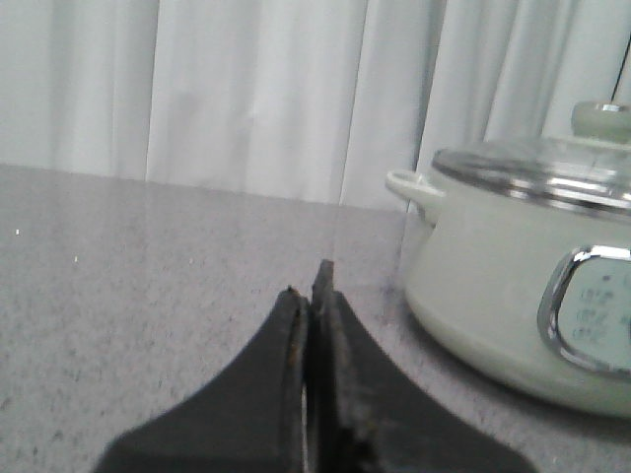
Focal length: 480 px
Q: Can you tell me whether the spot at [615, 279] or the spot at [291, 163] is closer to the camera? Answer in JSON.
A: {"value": "spot at [615, 279]"}
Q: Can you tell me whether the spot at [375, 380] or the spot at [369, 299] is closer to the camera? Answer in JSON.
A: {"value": "spot at [375, 380]"}
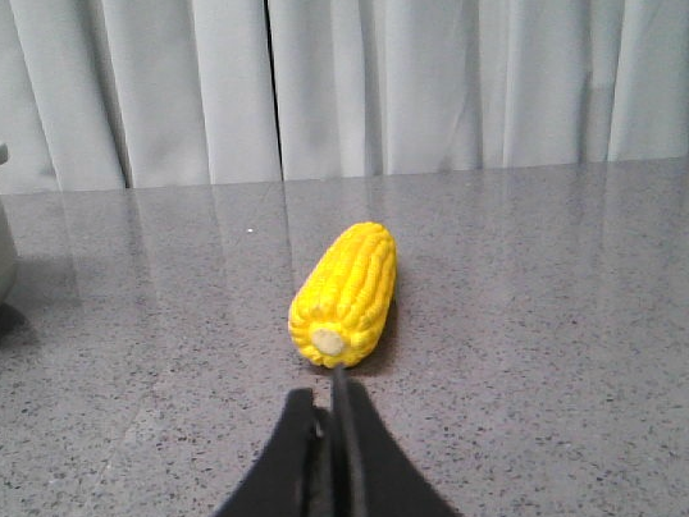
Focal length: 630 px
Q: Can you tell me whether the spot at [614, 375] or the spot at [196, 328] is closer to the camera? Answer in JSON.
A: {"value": "spot at [614, 375]"}
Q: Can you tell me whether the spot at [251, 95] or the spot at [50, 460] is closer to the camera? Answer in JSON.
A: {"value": "spot at [50, 460]"}
